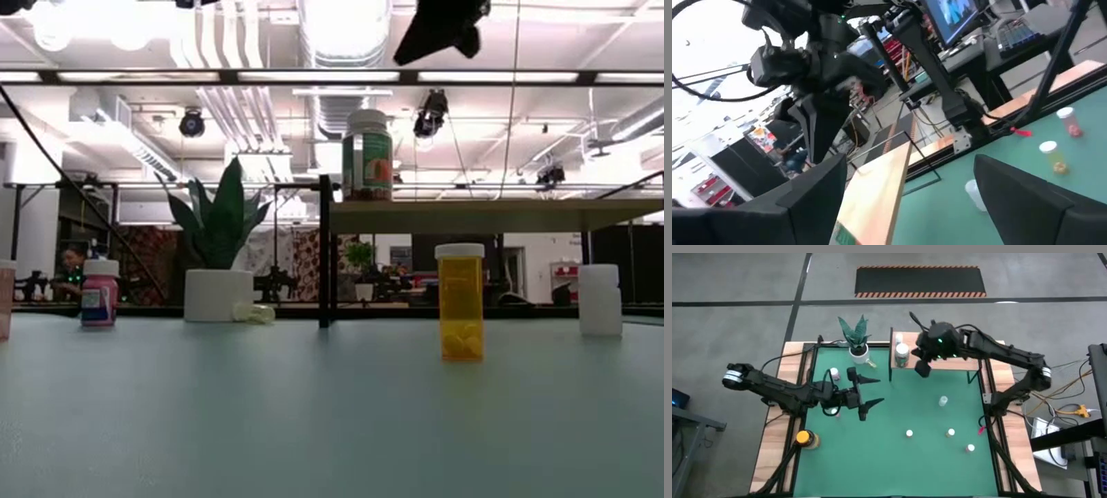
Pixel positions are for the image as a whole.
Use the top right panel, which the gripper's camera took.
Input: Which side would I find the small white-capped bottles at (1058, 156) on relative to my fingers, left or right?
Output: Right.
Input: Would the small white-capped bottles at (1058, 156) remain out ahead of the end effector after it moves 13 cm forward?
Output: Yep.
